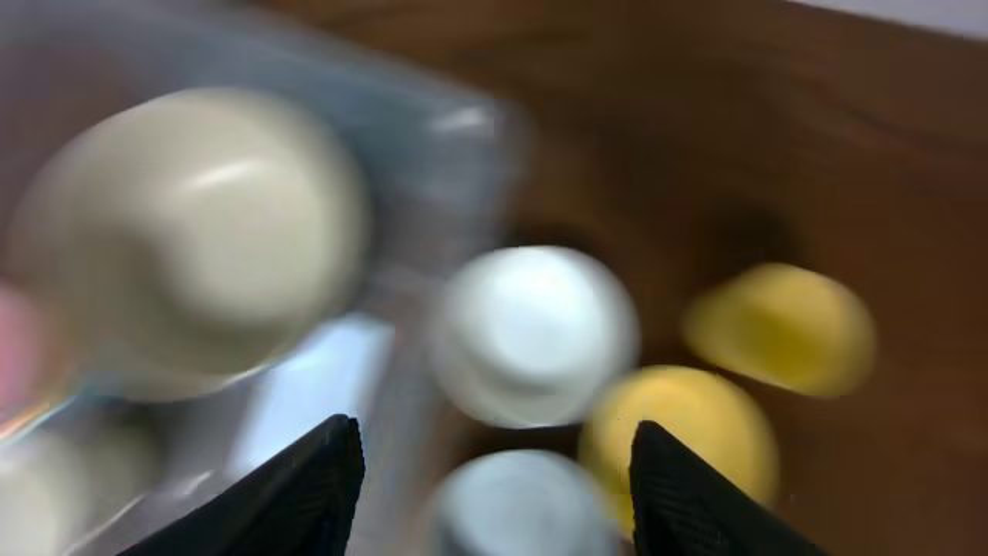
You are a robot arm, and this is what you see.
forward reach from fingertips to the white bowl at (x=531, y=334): 255 mm.
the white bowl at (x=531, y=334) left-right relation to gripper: Right.
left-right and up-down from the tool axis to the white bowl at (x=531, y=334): 30 mm right, 127 mm down.
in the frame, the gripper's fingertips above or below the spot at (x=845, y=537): Above.
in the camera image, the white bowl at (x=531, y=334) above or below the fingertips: Above.
